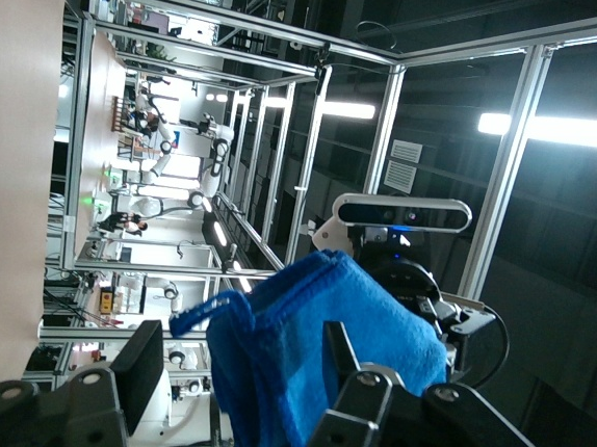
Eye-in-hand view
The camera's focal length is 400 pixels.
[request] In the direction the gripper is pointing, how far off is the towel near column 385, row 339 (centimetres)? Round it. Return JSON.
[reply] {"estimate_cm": 3}
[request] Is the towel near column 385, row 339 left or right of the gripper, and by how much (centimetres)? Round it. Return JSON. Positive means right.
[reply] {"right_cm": 7}
